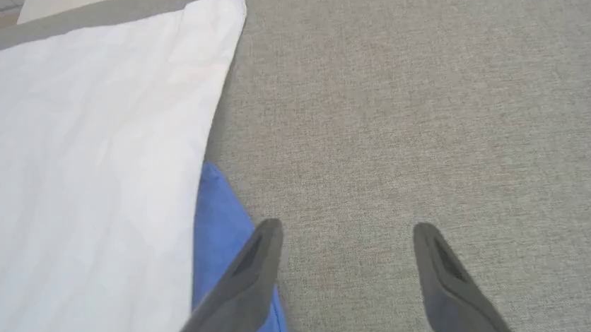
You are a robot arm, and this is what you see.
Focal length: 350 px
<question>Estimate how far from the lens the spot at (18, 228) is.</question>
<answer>The range from the camera to the spot at (18, 228) is 229 millimeters.</answer>
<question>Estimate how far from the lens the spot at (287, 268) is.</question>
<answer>The range from the camera to the spot at (287, 268) is 179 millimeters.</answer>
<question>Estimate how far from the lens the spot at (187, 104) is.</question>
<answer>The range from the camera to the spot at (187, 104) is 235 millimeters.</answer>
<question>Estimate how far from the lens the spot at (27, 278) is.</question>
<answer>The range from the camera to the spot at (27, 278) is 211 millimeters.</answer>
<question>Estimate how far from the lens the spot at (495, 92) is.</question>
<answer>The range from the camera to the spot at (495, 92) is 197 millimeters.</answer>
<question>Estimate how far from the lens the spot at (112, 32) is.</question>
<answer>The range from the camera to the spot at (112, 32) is 299 millimeters.</answer>
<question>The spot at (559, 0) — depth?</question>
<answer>Relative to the camera, the spot at (559, 0) sits at a depth of 220 millimeters.</answer>
